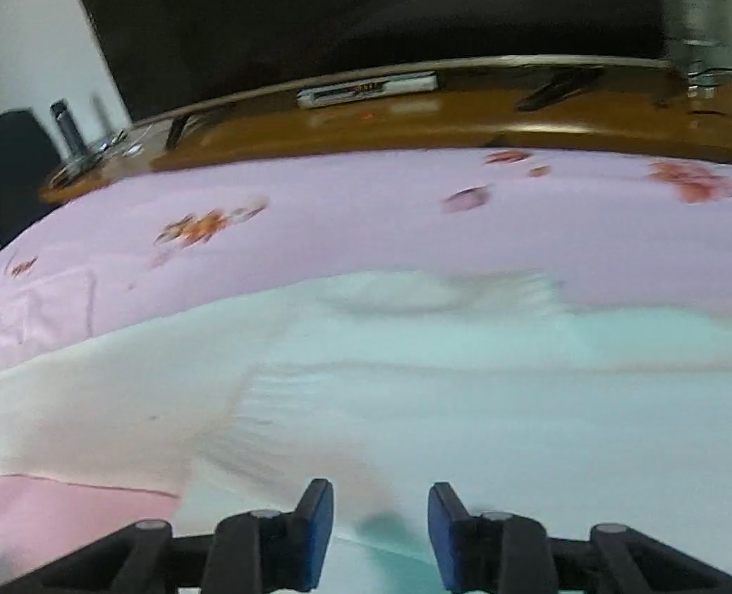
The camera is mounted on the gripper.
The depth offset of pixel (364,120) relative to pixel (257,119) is -18.2 cm.
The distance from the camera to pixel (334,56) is 91.2 cm.
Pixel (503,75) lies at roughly 85.6 cm from the camera.
